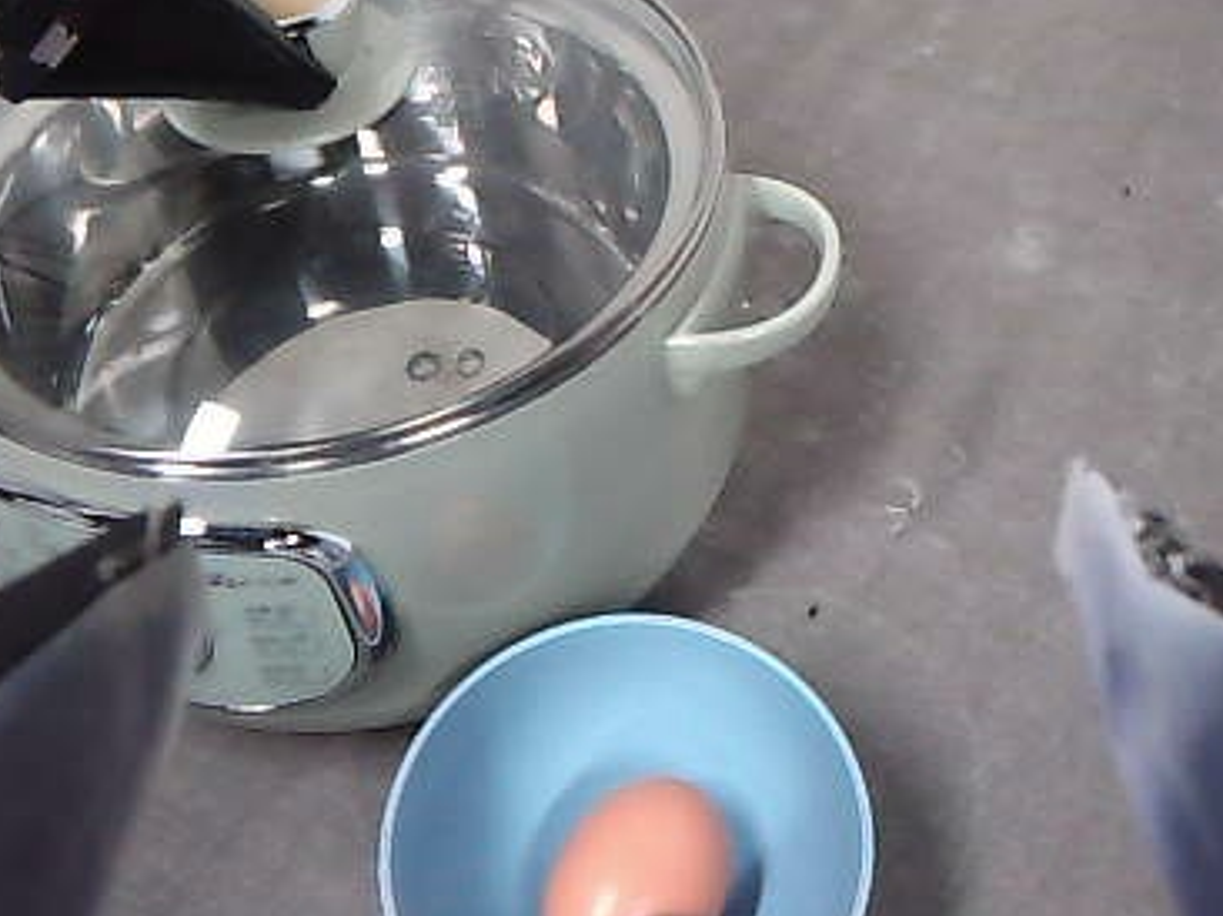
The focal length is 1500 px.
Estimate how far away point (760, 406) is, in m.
0.533
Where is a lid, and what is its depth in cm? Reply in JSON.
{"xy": [322, 259], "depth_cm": 52.3}
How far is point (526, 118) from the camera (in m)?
0.501
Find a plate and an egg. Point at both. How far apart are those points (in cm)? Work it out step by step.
Plate: pixel (436, 793), depth ≈ 38.6 cm
Egg: pixel (636, 874), depth ≈ 37.8 cm
Offset across the image ≈ 5.4 cm
Depth offset = 38.6 − 37.8 = 0.8 cm
Straight-line distance = √(offset across the image² + depth offset²) = √(5.4² + 0.8²) = 5.5 cm
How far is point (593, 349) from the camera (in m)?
0.374
